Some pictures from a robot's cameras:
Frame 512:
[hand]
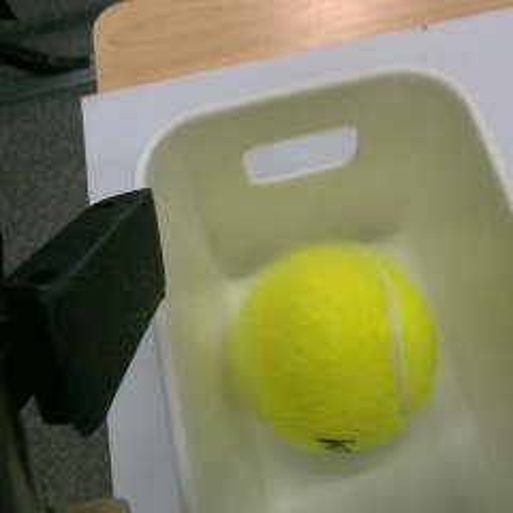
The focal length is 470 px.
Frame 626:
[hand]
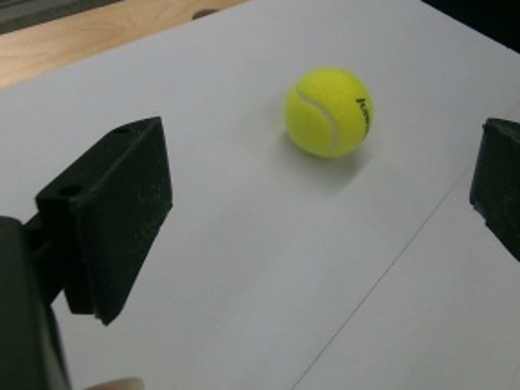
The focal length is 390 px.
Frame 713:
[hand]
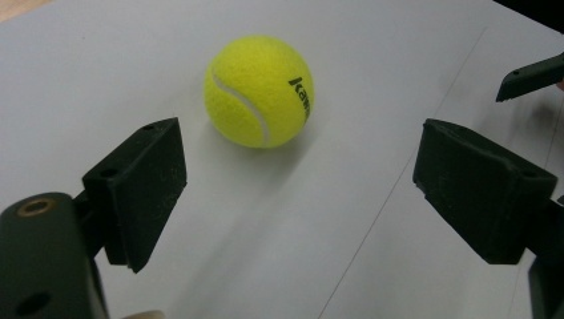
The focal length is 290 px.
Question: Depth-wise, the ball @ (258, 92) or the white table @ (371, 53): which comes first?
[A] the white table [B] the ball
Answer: B

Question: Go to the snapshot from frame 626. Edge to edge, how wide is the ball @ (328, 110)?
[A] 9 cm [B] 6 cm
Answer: B

